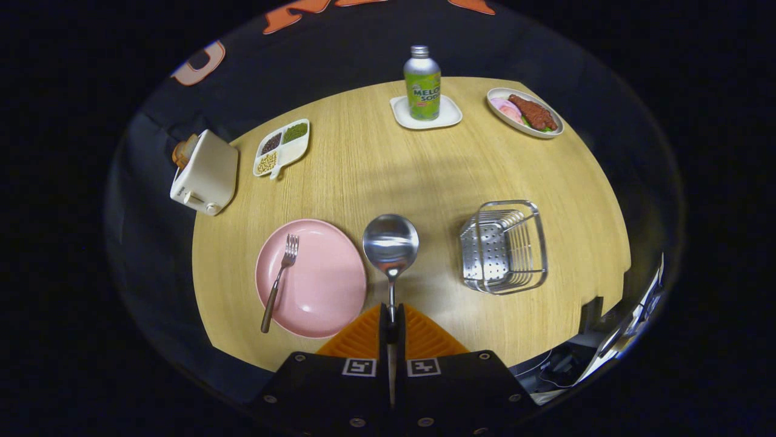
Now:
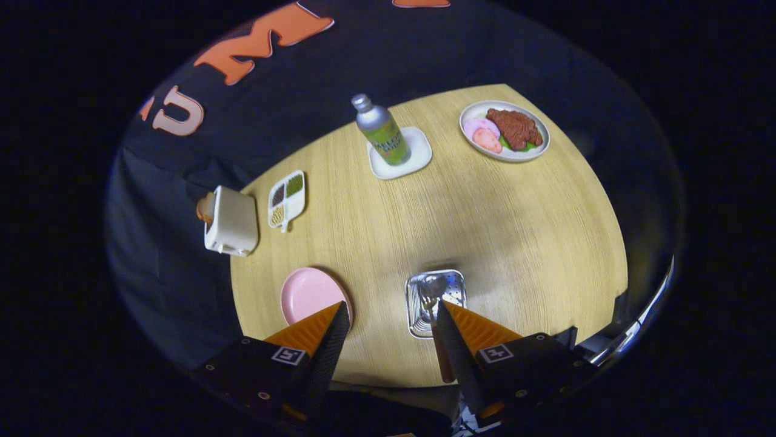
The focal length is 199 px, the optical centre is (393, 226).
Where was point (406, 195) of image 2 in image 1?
[436, 146]
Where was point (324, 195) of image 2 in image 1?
[333, 141]
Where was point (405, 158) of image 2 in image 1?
[435, 115]
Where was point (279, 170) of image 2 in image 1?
[276, 123]
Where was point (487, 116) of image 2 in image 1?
[509, 99]
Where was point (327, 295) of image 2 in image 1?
[324, 257]
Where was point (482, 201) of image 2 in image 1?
[512, 162]
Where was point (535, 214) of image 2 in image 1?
[557, 181]
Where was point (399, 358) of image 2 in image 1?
hidden
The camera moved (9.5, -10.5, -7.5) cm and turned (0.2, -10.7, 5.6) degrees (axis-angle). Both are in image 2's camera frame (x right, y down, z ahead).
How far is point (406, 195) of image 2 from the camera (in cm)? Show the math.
In image 1: (436, 146)
Lens distortion: too large to triangulate
Estimated depth ≈ 38.4 cm
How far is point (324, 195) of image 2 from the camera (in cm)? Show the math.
In image 1: (333, 141)
Lens distortion: too large to triangulate
Estimated depth ≈ 46.3 cm
